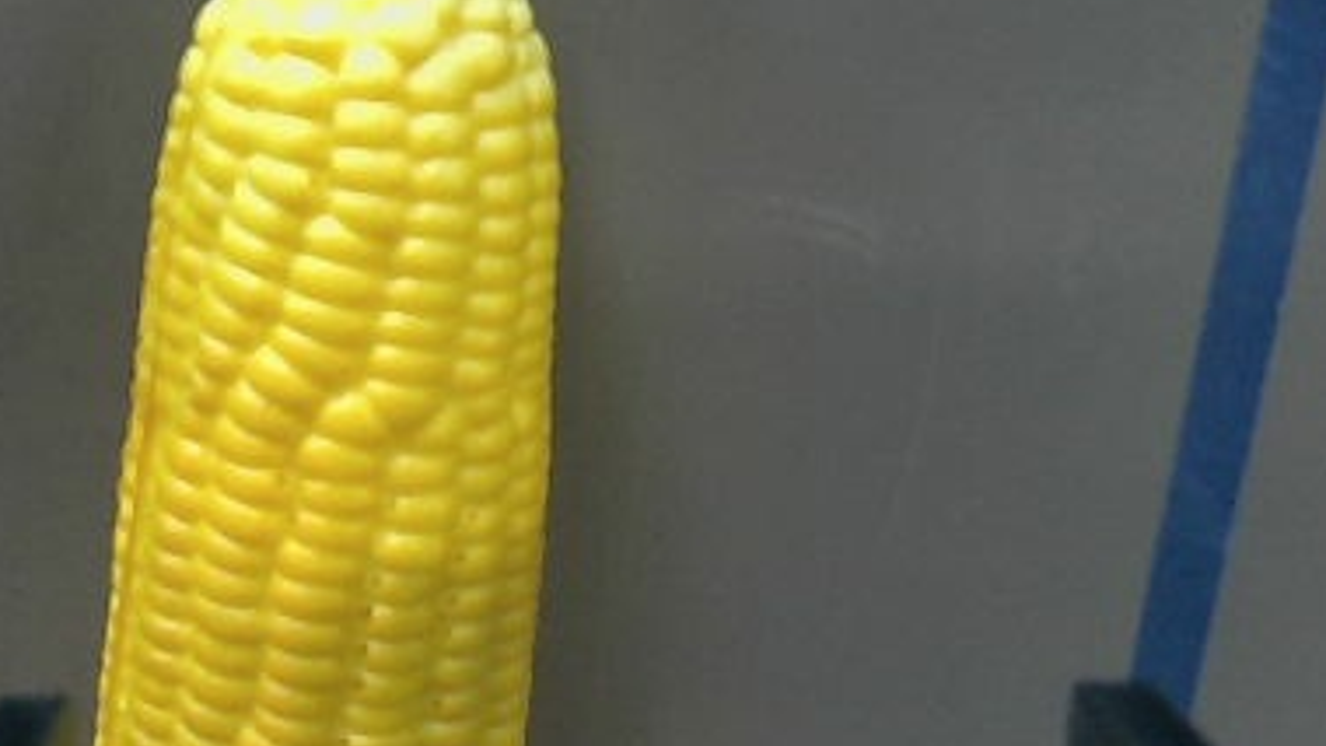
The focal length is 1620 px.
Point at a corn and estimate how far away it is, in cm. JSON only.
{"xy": [334, 471], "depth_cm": 15.5}
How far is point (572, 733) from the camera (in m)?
0.218
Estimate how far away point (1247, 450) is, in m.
0.208
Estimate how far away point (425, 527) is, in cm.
15.8
